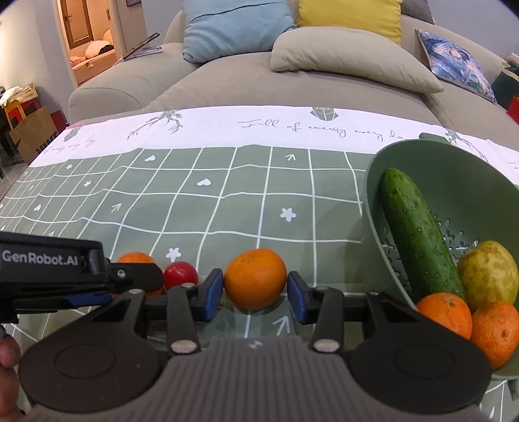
1. The arm nudges the red fruit at pixel (x=179, y=273) directly toward the cucumber. In which image direction does the red fruit at pixel (x=179, y=273) move, right or left?
right
2. In a horizontally flipped copy of this photo, which side would the smoother orange at pixel (x=255, y=277) be on compared with the green colander, left or right?
right
3. Turn this picture upside down. Is the smoother orange at pixel (x=255, y=277) then on the left or right of the green colander?
right
